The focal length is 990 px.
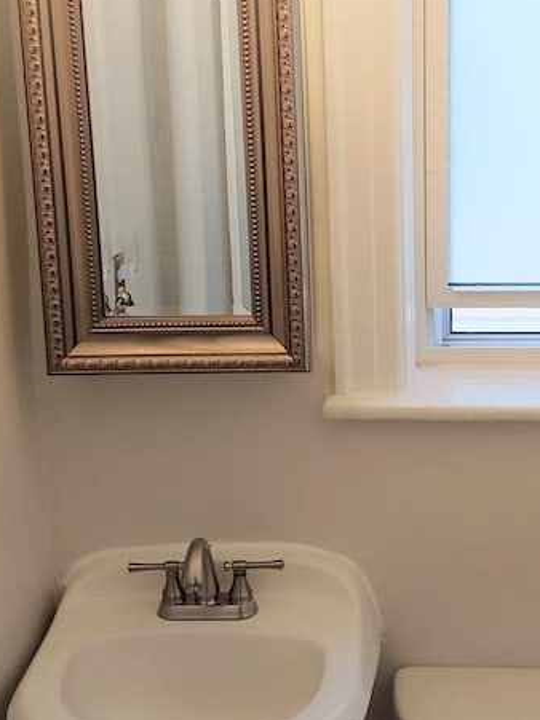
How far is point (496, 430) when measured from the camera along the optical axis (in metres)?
1.42

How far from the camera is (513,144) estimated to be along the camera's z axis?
144cm

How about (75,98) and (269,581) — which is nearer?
(75,98)

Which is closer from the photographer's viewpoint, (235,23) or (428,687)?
(235,23)

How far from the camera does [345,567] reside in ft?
4.93

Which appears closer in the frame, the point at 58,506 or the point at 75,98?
the point at 75,98

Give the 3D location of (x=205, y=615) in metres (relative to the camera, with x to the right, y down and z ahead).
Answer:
(-0.09, 0.35, 1.45)

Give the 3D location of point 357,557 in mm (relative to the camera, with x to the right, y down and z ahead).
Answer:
(130, 289, 1504)

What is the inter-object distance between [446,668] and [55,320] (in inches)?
30.5

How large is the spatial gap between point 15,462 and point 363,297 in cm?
53

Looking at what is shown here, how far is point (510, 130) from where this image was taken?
144cm

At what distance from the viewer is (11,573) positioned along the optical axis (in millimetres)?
1397

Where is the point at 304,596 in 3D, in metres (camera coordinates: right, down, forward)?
(0.05, 0.34, 1.50)

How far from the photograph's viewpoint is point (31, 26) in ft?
3.99

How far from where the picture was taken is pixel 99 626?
147 centimetres

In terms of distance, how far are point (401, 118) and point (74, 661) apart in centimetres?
86

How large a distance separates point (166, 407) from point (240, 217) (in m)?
0.33

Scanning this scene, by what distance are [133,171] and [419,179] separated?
0.43 metres

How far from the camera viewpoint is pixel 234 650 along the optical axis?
4.70ft

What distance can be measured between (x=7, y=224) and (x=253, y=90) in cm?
38

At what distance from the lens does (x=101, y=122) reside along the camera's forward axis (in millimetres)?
1269
